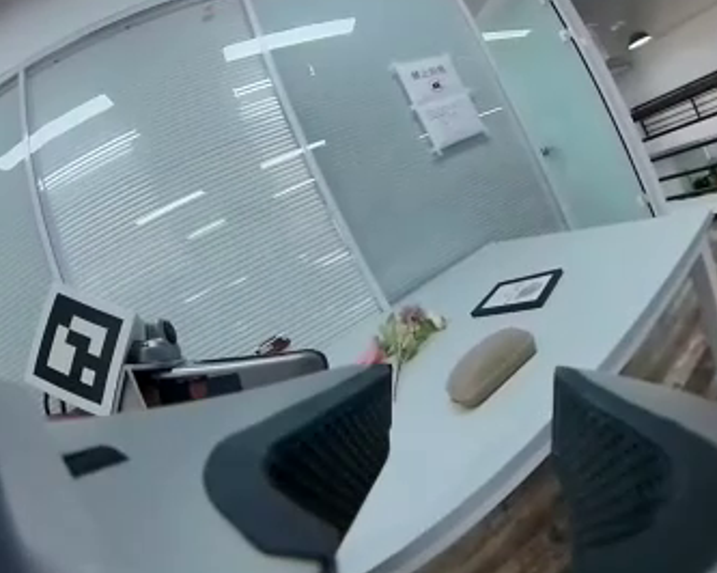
need distance the surface at x=399, y=257 to the surface at x=614, y=89
[A] 201 cm
[B] 385 cm
=> [A] 201 cm
Tell me how far into the scene the surface at x=614, y=89 sits, measured from the camera.
[A] 151 cm
[B] 88 cm
[C] 260 cm
=> [A] 151 cm
How far is the surface at x=218, y=3 from me, looking through this camera?
[A] 116 cm
[B] 251 cm
[C] 53 cm
=> [A] 116 cm
From this vantage point, how far off is the surface at x=420, y=74?
[A] 198 cm
[B] 131 cm
=> [B] 131 cm
Based on this photo, what's the distance between the surface at x=638, y=367 and the surface at x=240, y=37?
[A] 431 cm
[B] 226 cm
=> [B] 226 cm
How far is the surface at x=392, y=98 from me, looking through this camera?
[A] 131 cm
[B] 532 cm
[C] 65 cm
[D] 264 cm
=> [A] 131 cm
